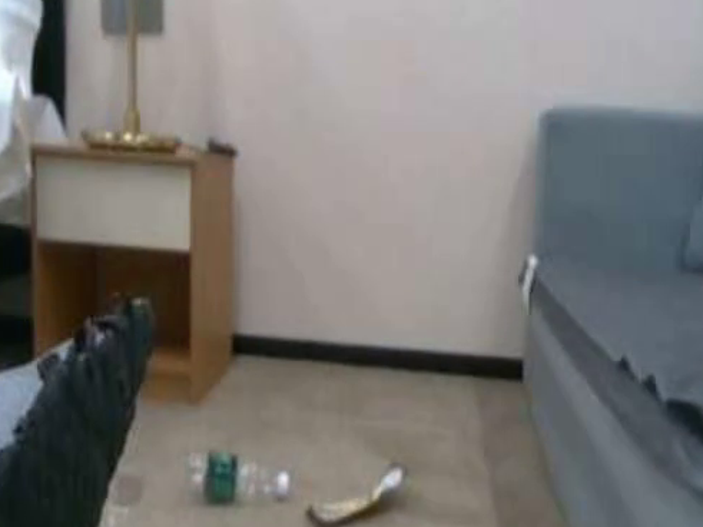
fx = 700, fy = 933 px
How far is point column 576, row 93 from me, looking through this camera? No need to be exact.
1.9 metres
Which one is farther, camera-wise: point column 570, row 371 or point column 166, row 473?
point column 166, row 473
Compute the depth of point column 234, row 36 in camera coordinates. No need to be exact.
2.0 metres
